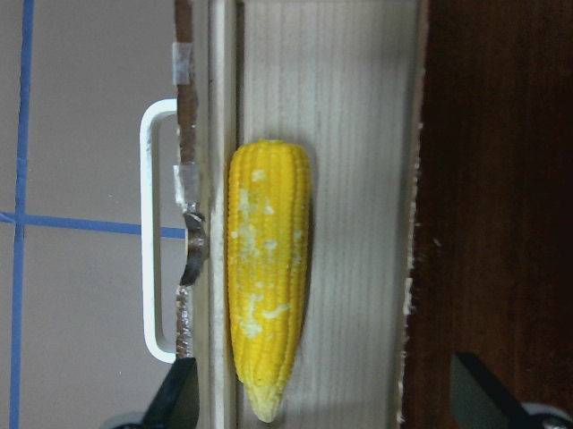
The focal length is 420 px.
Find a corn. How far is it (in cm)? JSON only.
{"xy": [269, 174], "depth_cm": 21.9}
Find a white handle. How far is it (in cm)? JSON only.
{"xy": [162, 109], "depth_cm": 25.0}
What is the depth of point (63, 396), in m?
0.432
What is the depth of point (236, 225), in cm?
22.3
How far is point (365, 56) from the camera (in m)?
0.235
